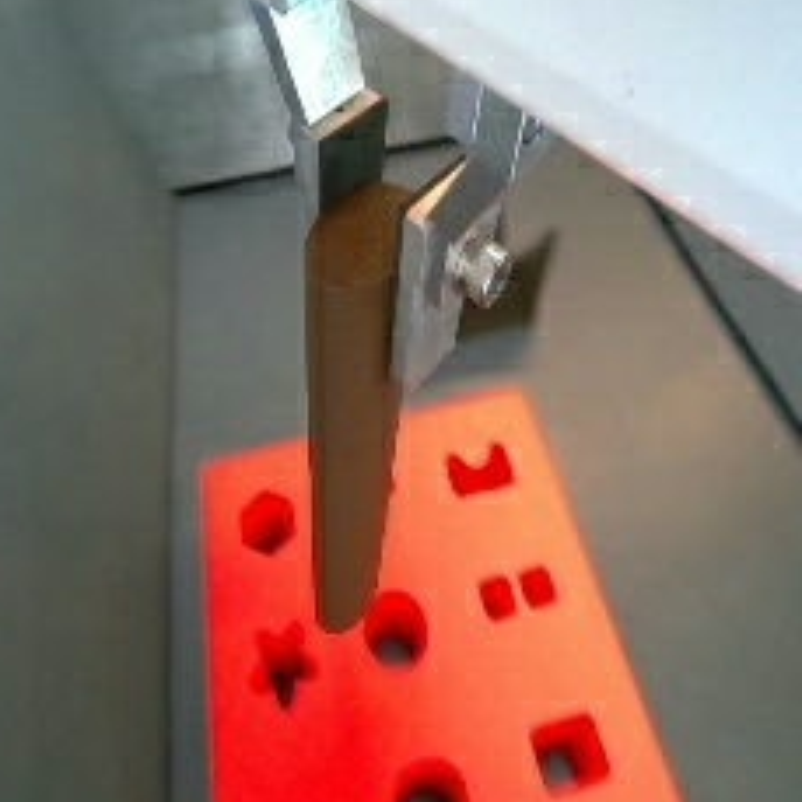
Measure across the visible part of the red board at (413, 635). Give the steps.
Actual span ≈ 22.8 cm
Edge pixels: (209, 642), (612, 629)
Apparent span = √((612 - 209)² + (642 - 629)²) = 403 px
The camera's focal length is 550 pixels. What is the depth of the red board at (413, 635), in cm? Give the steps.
Distance = focal length × actual span / apparent span = 550 × 22.8 / 403 = 31.1 cm
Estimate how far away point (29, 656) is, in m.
0.29
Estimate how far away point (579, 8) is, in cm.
6.5
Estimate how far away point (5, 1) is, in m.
0.50
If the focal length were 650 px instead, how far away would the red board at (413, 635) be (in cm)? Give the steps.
Distance = focal length × actual span / apparent span = 650 × 22.8 / 403 = 36.8 cm
